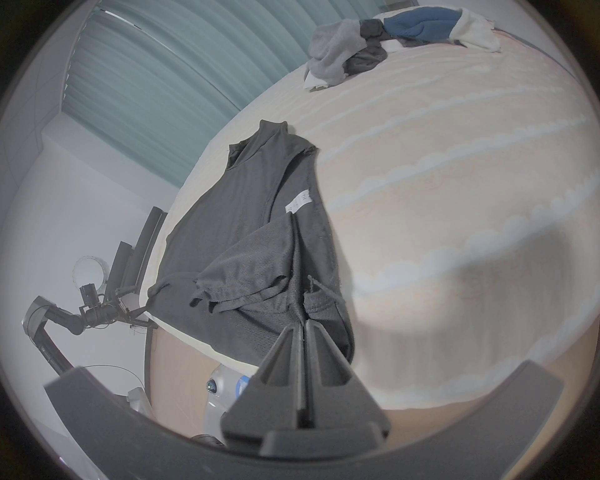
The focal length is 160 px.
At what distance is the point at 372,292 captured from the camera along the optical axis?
95 mm

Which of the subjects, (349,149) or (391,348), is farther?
(349,149)

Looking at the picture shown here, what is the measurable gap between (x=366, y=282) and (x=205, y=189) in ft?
1.703

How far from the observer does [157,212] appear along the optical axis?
1771 mm

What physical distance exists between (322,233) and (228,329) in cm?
13.0

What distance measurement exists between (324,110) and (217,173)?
0.357 m

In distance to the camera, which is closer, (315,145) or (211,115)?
(315,145)

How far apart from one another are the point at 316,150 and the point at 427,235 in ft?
0.534

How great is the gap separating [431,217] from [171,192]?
2.973 metres

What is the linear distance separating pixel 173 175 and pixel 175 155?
43.8cm

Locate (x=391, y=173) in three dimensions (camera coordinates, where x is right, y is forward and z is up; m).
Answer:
(0.077, 0.119, 0.056)

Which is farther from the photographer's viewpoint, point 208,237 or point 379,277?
point 208,237

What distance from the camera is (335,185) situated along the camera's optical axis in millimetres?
149

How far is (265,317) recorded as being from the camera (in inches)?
4.91

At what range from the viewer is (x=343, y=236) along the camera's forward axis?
123mm

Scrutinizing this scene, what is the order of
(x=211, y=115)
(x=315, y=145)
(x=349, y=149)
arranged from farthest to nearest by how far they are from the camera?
(x=211, y=115)
(x=315, y=145)
(x=349, y=149)

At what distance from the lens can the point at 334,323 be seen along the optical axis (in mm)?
91

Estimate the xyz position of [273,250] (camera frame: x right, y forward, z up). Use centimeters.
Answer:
(-2.1, 12.9, -0.8)

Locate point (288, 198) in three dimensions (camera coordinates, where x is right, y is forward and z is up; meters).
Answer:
(-0.012, 0.178, 0.047)

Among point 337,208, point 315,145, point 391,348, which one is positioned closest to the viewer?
point 391,348

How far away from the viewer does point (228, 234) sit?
0.220m

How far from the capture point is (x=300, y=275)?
0.380 feet

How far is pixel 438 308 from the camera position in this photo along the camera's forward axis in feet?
0.224
